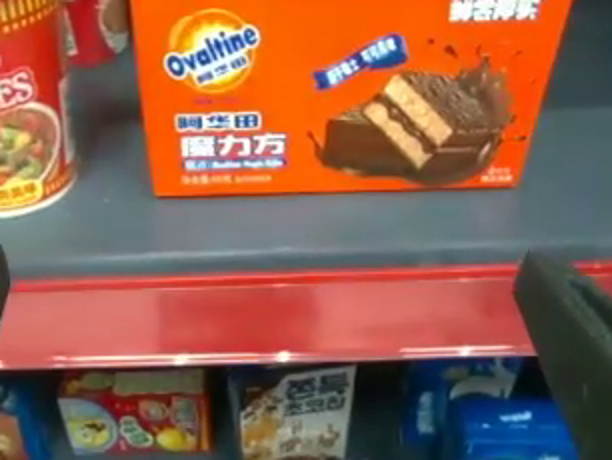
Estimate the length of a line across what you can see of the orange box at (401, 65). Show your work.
Actual size ≈ 17.1 cm
Endpoints: (138, 73), (550, 62)
Size in pixels = √((550 − 138)² + (73 − 62)²) = 412 px
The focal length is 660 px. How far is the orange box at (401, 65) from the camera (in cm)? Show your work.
Depth = focal length × actual size ÷ size in pixels = 660 × 17.1 ÷ 412 = 27.4 cm
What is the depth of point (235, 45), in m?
0.269
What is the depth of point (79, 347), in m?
0.298
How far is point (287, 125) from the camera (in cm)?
29.3
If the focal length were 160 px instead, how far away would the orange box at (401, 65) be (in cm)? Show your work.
Depth = focal length × actual size ÷ size in pixels = 160 × 17.1 ÷ 412 = 6.6 cm
